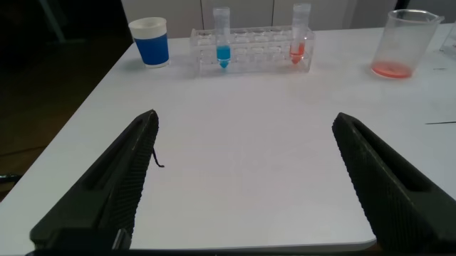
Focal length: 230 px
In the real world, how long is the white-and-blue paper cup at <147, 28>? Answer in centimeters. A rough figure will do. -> 11 centimeters.
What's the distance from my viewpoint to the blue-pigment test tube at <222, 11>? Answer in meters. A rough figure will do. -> 0.42 meters.
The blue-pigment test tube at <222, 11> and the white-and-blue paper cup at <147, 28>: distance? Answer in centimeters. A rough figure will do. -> 15 centimeters.
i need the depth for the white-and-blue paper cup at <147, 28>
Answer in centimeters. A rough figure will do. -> 46 centimeters.
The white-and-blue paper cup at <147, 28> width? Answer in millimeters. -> 63 millimeters.
